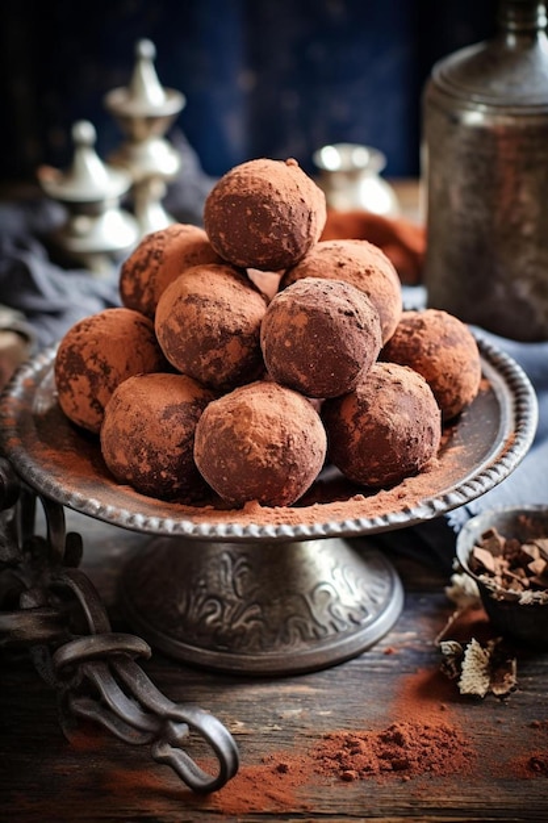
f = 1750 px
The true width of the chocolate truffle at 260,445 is 0.032 m.
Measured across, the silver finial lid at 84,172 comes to 0.036 m.
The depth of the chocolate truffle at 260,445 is 0.423 m.
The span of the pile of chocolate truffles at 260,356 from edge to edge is 0.107 m.
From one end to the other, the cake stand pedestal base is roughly 0.076 m.
